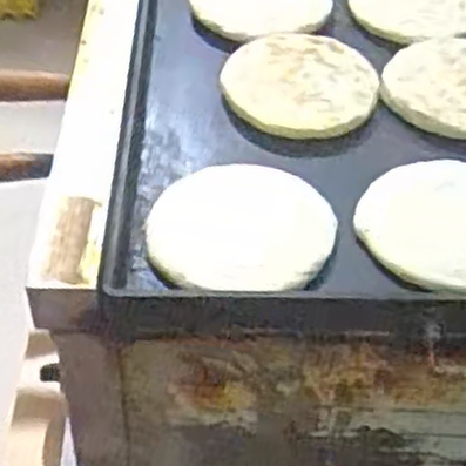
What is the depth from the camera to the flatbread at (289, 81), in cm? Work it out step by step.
Edges: (219, 87), (379, 87)
True size across the view ≈ 13.2 cm
Size in the image = 379 - 219 = 160 px
Focal length ≈ 900 px
Distance from the camera = focal length × true size / size in the image = 900 × 13.2 / 160 = 74.2 cm
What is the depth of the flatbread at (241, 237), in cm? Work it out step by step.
Edges: (143, 228), (337, 228)
True size across the view ≈ 13.4 cm
Size in the image = 337 - 143 = 194 px
Distance from the camera = focal length × true size / size in the image = 900 × 13.4 / 194 = 62.2 cm
